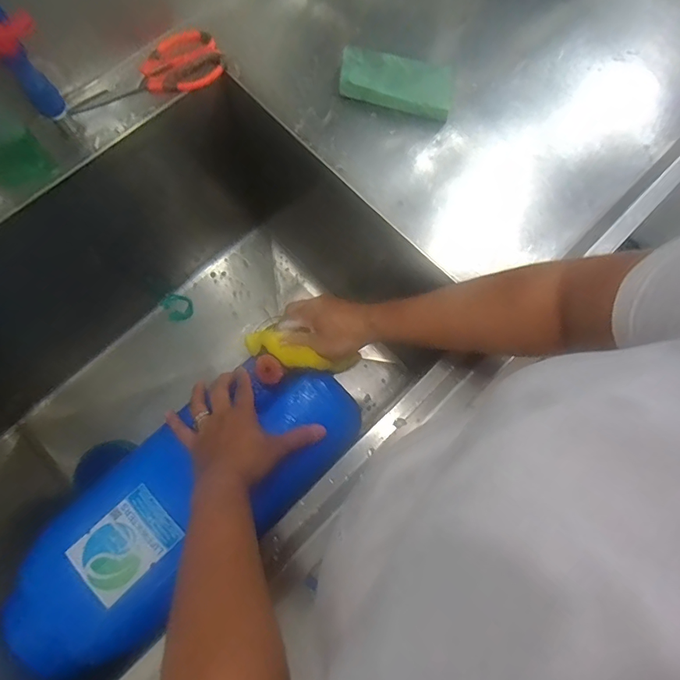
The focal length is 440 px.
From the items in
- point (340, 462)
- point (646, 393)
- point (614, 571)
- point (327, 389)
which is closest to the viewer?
point (614, 571)

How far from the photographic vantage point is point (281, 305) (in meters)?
0.89

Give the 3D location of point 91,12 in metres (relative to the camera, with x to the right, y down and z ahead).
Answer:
(-0.320, -0.423, 0.569)

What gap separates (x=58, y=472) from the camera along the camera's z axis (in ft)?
2.48

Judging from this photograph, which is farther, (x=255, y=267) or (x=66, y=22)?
(x=255, y=267)

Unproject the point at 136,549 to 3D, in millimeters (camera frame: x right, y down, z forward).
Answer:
(-211, 217, 458)

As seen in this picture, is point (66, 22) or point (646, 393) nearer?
point (646, 393)

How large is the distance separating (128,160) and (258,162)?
0.864ft

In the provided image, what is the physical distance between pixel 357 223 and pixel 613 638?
663 mm

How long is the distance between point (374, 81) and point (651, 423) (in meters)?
0.52

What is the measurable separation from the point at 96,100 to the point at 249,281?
1.365 feet

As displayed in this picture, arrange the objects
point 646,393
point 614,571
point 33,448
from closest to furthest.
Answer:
point 614,571 < point 646,393 < point 33,448

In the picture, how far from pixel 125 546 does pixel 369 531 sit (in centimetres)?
29.6

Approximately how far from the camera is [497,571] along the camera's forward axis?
0.17m

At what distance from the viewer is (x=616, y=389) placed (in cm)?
18.6

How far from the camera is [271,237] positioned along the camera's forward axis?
0.93 meters

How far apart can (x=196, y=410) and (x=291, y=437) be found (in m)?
0.11

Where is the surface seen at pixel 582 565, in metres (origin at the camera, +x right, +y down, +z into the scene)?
(0.087, 0.081, 0.159)

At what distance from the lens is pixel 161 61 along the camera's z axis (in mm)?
564

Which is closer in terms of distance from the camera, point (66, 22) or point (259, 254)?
point (66, 22)

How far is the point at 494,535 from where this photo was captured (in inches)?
7.21

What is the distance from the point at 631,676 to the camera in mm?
133

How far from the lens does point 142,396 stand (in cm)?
85.0
